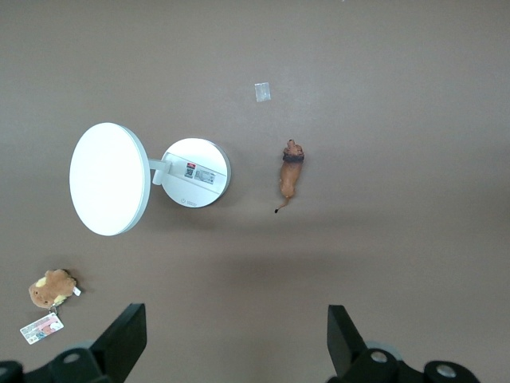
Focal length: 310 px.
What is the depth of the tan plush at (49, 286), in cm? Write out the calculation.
True span: about 5.6 cm
Edge pixels: (42, 278), (63, 300)
Span in the image = sqrt((63 - 42)^2 + (300 - 278)^2) = 30 px
Distance = focal length * true span / span in the image = 310 * 5.6 / 30 = 57.9 cm
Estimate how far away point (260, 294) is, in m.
0.572
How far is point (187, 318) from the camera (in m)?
0.591
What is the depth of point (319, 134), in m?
0.526
